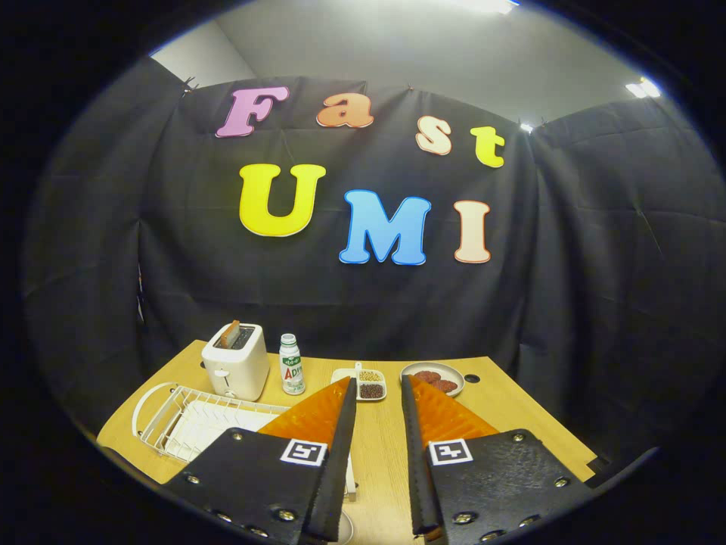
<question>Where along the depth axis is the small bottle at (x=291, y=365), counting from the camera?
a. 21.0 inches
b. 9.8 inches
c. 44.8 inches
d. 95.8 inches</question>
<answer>a. 21.0 inches</answer>
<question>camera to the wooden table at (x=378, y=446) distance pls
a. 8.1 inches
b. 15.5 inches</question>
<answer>b. 15.5 inches</answer>
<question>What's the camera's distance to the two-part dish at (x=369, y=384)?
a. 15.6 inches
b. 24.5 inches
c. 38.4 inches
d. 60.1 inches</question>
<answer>b. 24.5 inches</answer>
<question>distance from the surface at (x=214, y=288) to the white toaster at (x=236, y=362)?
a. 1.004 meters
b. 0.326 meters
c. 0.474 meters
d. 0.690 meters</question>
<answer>c. 0.474 meters</answer>
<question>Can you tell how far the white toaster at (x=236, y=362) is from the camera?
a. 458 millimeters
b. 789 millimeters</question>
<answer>a. 458 millimeters</answer>
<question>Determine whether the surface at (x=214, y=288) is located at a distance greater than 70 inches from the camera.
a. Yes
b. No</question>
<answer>b. No</answer>
